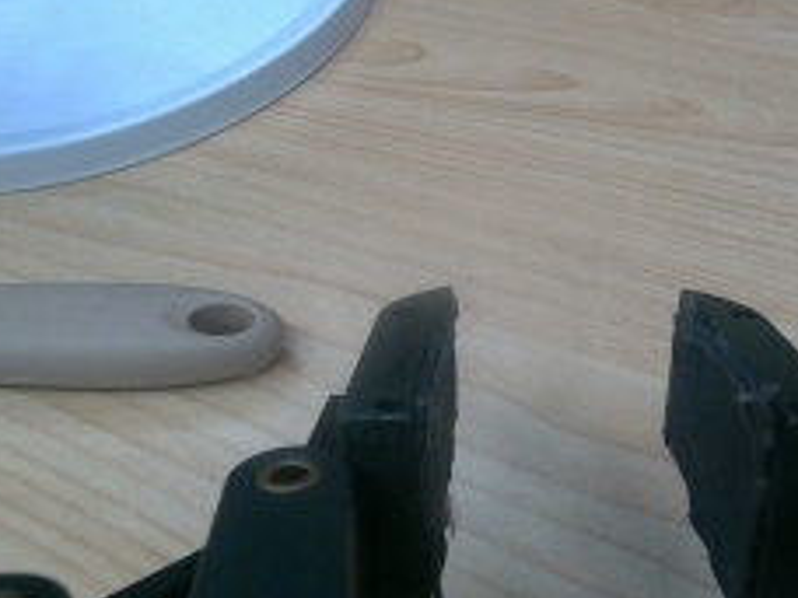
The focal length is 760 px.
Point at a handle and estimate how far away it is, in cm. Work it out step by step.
Position in the image: (1, 333)
Edge pixels: (15, 285), (15, 382)
Size in pixels = 382 − 285 = 97 px
Physical size ≈ 2.1 cm
Distance = focal length × physical size ÷ size in pixels = 760 × 2.1 ÷ 97 = 16.5 cm
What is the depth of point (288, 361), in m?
0.169
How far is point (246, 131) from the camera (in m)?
0.221
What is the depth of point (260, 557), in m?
0.061
